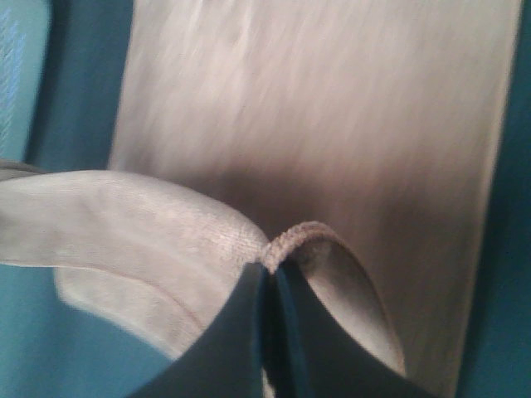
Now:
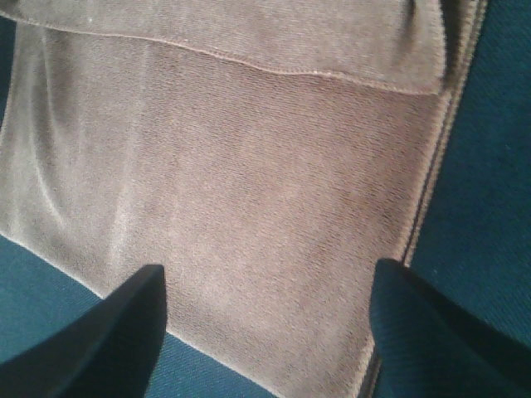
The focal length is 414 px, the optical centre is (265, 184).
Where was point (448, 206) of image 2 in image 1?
[515, 157]
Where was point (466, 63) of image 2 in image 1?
[514, 34]
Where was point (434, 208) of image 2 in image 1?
[502, 161]
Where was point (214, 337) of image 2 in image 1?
hidden
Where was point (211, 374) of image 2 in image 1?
hidden
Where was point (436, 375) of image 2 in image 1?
on the gripper
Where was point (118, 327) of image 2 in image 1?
on the gripper
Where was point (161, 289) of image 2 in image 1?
on the gripper
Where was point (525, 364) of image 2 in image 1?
on the gripper
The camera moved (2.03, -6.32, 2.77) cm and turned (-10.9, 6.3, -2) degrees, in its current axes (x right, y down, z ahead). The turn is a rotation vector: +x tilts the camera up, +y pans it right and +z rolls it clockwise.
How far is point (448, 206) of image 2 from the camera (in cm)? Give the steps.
Same point in image 1: (515, 157)
Lens distortion: small
Corrected for the turn = (515, 157) rotated by (10.9, -6.3, 2) degrees = (464, 88)
Shift in y = 88 - 206 = -118 px
Pixels from centre = 88 - 184 = -96 px
Depth = (focal length · move down - pixels from centre · move ahead) / shift = (414 · (-6.32) - (-96) · 2.77) / (-118) = (-2616.48 - (-265.92)) / (-118) = -2350.56 / (-118) = 19.9 cm
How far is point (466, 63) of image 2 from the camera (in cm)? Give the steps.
Same point in image 1: (514, 34)
Lens distortion: small
Corrected for the turn = (514, 34) rotated by (10.9, -6.3, 2) degrees = (481, -42)
Shift in y = -42 - 63 = -105 px
Pixels from centre = -42 - 184 = -226 px
Depth = (focal length · move down - pixels from centre · move ahead) / shift = (414 · (-6.32) - (-226) · 2.77) / (-105) = (-2616.48 - (-626.02)) / (-105) = -1990.46 / (-105) = 19.0 cm
